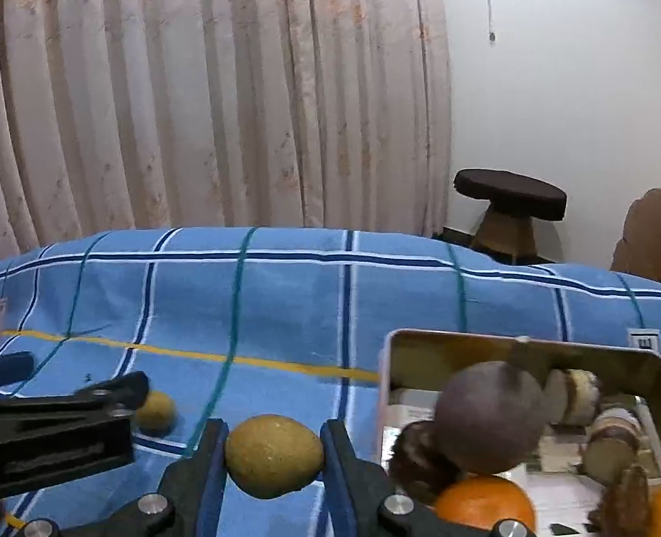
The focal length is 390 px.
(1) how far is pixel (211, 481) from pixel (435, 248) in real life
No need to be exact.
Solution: ~23 cm
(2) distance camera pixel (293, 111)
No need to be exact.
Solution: ~128 cm
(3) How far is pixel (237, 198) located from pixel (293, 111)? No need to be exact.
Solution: ~37 cm
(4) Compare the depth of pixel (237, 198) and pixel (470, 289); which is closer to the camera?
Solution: pixel (470, 289)
